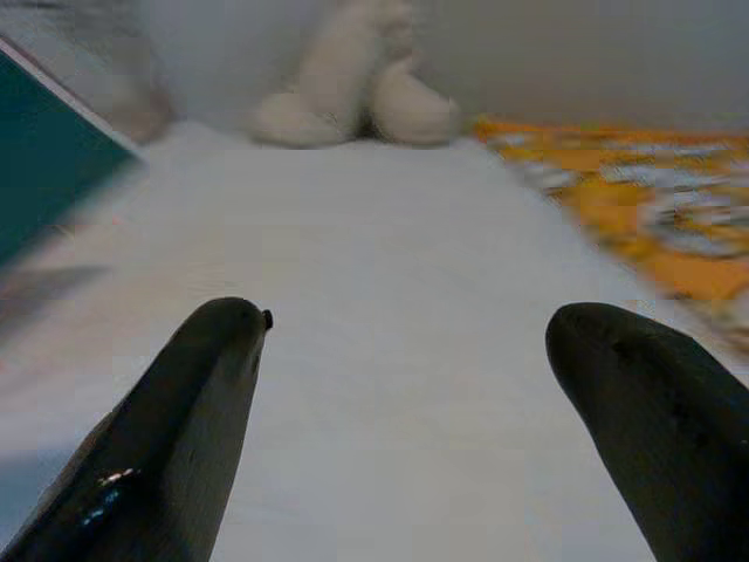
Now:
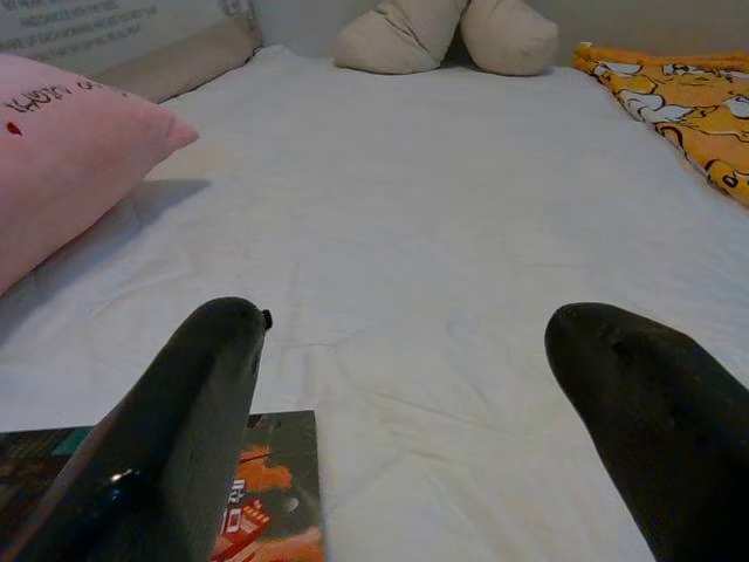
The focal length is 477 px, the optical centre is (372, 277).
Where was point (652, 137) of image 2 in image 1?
[544, 200]
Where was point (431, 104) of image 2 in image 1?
[342, 175]
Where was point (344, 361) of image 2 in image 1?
hidden
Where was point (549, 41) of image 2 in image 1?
[452, 116]
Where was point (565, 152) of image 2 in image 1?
[468, 217]
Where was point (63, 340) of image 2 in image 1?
out of view
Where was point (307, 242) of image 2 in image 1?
hidden
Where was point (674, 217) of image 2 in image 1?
[566, 273]
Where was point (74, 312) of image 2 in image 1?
out of view
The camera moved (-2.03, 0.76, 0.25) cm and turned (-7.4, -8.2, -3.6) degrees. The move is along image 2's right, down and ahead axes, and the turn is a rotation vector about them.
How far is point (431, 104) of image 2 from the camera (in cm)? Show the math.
Same point in image 1: (342, 175)
Lens distortion: small
Without the rotation = (342, 175) rotated by (7.4, 8.2, 3.6) degrees = (419, 108)
Shift in x = 419 - 431 = -12 px
Pixels from centre = 419 - 372 = 47 px
Depth = (focal length * move right - pixels from centre * move ahead) / shift = (477 * (-2.03) - 47 * 0.25) / (-12) = (-968.31 - 11.75) / (-12) = -980.06 / (-12) = 81.7 cm
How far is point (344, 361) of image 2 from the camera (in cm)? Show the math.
Same point in image 1: hidden, so can't triangulate
Depth by eye ~ 31.6 cm
